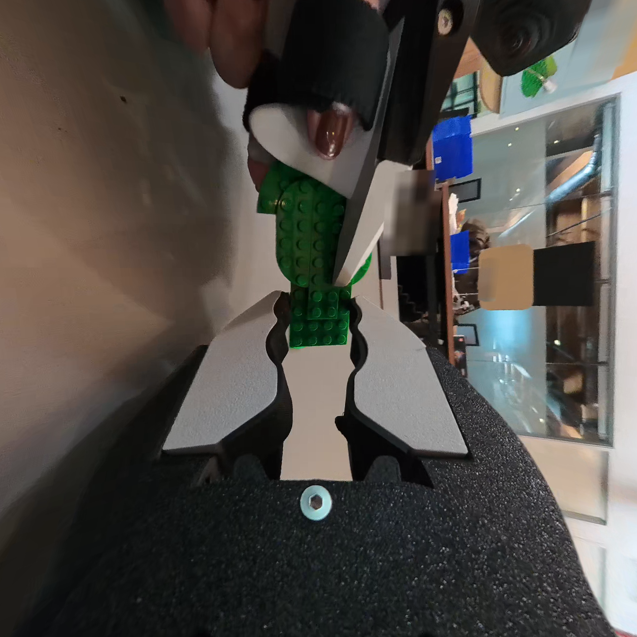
Camera-to-point at [223, 419] range? Use centimeters. Return JSON. Answer: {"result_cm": 6.8}
Is the point at [1, 630] farther from the camera than the point at [499, 165], or is it the other way around? Return JSON. Answer: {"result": "point at [499, 165]"}
I want the depth gap: how far behind the point at [65, 408] is the point at [271, 227]? Use centimeters. Return JSON. Answer: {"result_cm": 9.5}
